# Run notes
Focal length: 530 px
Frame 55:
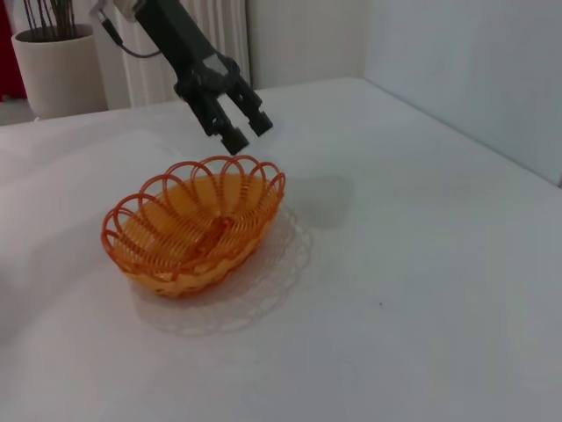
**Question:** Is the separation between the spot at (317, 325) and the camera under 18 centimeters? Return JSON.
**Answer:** {"result": false}

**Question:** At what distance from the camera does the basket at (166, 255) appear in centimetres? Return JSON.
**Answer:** {"result_cm": 44.4}

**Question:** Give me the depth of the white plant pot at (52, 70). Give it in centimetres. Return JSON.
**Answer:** {"result_cm": 193.8}

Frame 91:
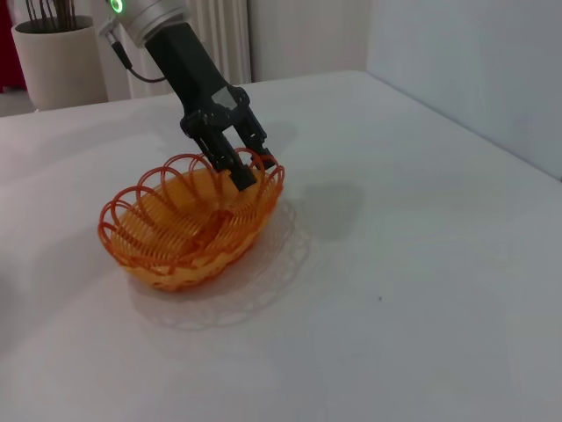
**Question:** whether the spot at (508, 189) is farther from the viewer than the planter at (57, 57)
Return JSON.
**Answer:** {"result": false}

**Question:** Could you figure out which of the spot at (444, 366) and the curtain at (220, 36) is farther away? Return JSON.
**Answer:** {"result": "curtain at (220, 36)"}

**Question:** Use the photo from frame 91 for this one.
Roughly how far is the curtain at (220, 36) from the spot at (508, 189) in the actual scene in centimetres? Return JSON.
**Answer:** {"result_cm": 160.4}

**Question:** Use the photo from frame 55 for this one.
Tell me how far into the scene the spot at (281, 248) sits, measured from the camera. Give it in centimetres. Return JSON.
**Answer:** {"result_cm": 45.3}

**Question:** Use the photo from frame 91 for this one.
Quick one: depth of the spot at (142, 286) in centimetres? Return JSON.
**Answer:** {"result_cm": 40.4}

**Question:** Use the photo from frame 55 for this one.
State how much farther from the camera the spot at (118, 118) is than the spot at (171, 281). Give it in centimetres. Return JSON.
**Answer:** {"result_cm": 35.9}

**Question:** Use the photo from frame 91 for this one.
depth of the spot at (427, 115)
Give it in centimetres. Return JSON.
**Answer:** {"result_cm": 68.7}

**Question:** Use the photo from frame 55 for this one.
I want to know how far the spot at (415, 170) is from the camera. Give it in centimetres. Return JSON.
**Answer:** {"result_cm": 57.5}

